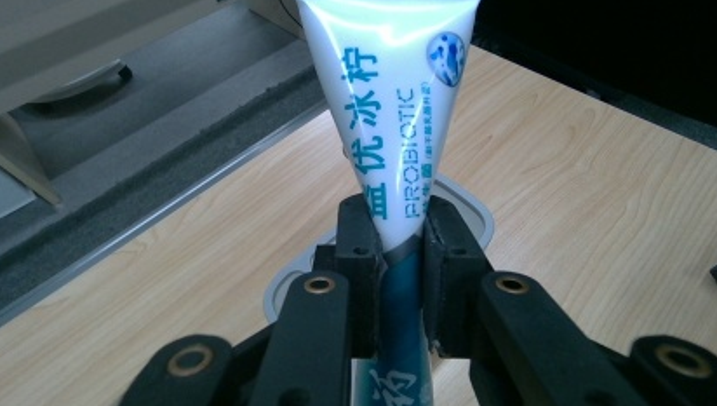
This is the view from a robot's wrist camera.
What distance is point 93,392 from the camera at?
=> 30.6 cm.
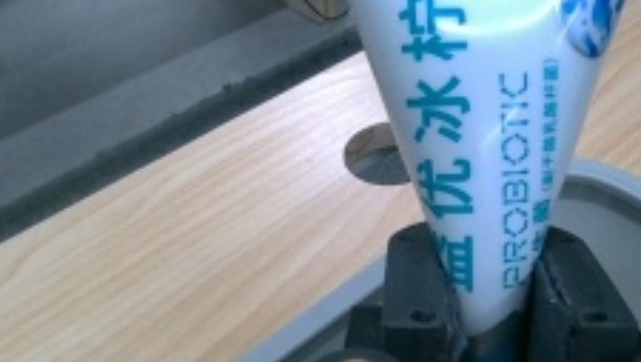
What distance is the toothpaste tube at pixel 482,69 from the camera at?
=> 7.8 cm.
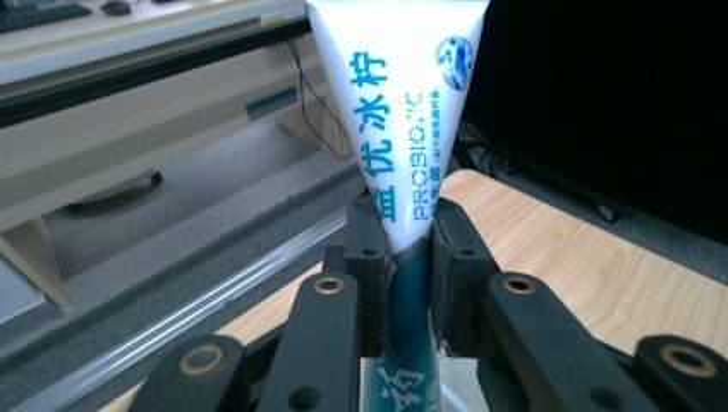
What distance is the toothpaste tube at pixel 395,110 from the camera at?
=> 8.4 cm.
